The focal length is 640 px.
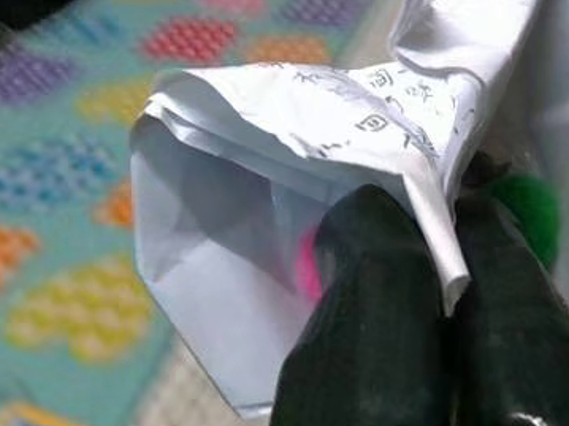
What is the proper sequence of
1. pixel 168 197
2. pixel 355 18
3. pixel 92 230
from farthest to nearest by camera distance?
pixel 355 18 > pixel 92 230 > pixel 168 197

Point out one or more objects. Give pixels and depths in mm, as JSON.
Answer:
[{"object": "crumpled paper", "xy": [341, 149], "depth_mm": 97}]

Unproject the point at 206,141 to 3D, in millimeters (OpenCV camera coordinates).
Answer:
(-13, -12, 114)

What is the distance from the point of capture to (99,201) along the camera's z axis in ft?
2.36

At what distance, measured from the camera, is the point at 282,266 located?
0.401ft

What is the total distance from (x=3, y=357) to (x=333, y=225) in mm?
548

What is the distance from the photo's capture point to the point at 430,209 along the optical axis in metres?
0.08

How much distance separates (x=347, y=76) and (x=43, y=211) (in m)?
0.65

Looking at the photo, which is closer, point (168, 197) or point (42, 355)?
point (168, 197)

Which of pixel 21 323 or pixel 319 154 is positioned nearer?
pixel 319 154

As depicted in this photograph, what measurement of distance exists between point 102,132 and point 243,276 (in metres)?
0.74

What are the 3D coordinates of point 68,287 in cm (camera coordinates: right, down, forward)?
(-19.5, 6.8, 62.5)

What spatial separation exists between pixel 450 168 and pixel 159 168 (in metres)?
0.05

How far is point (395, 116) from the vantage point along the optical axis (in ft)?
0.34

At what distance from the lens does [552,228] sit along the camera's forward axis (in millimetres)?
115

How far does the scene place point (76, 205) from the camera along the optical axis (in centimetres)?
71.9

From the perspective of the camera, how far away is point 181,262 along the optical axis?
0.12 meters

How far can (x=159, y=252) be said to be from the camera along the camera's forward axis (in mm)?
120
